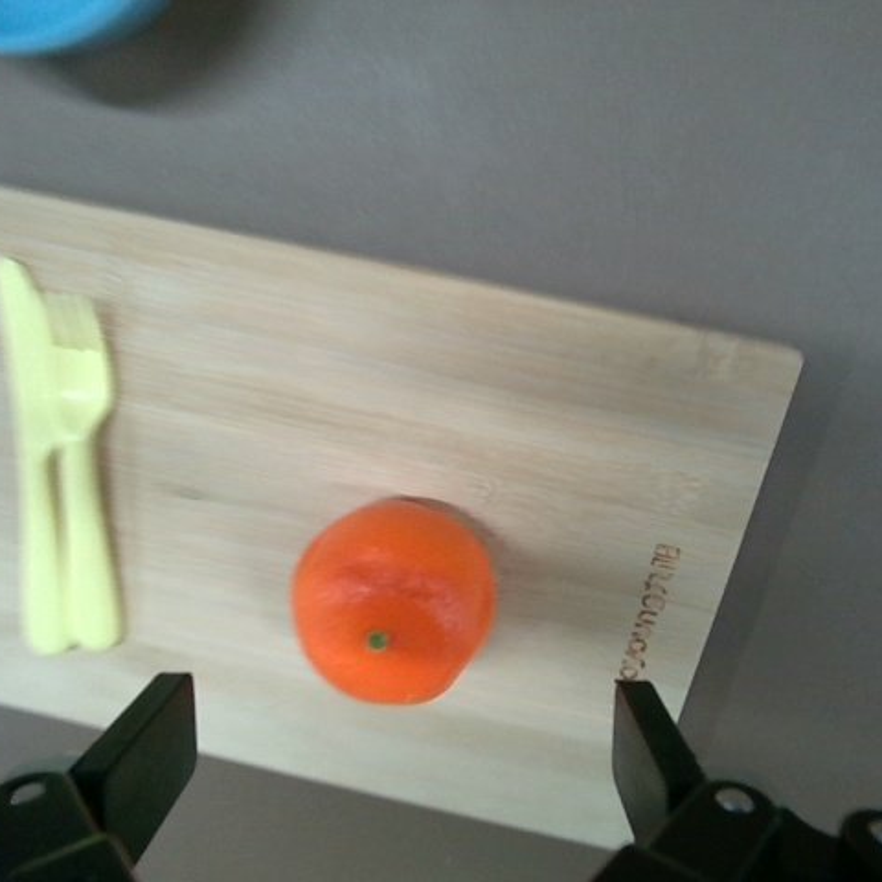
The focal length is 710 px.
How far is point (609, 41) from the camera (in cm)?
24.7
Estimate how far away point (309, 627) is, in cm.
25.2
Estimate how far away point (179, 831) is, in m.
0.36
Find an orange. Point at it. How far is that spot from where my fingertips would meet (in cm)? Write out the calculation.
Where the fingertips would meet: at (405, 718), depth ≈ 16.4 cm
Orange: at (394, 599), depth ≈ 24.4 cm
Forward = object depth - fingertip depth = 24.4 - 16.4 = 8.0 cm
Right of the fingertips ≈ -0.9 cm
Down from the fingertips ≈ -1.1 cm
Total distance = sqrt(forward^2 + right^2 + down^2) = sqrt(8.0^2 + (-0.9)^2 + (-1.1)^2) = 8.1 cm
